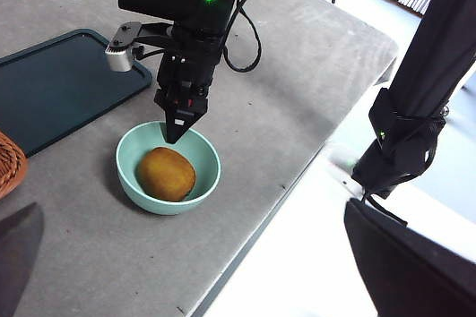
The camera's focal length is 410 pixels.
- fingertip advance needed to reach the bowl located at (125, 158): 12.9 inches.
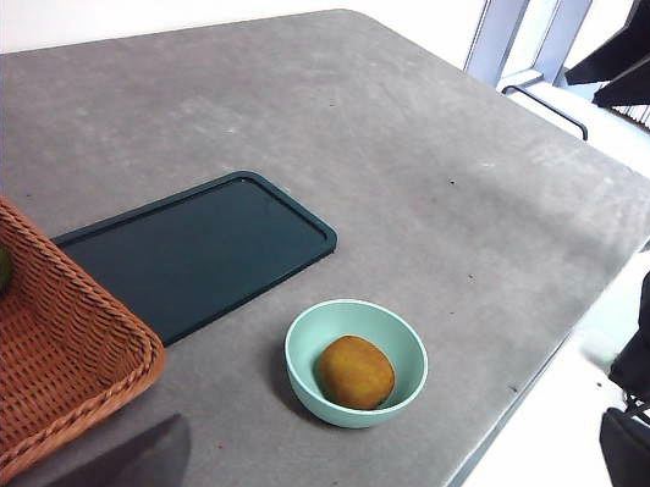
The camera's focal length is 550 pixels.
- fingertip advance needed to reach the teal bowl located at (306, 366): 12.9 inches.
